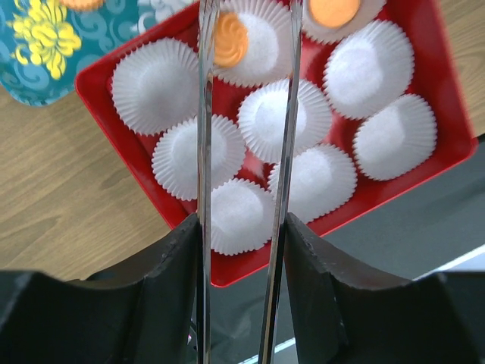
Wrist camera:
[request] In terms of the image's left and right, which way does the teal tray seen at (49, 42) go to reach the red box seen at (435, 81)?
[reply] right
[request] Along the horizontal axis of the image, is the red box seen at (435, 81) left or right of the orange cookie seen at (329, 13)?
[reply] right
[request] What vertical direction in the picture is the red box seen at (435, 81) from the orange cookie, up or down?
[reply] down
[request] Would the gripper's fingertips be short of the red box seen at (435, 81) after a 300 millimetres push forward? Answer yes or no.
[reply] no
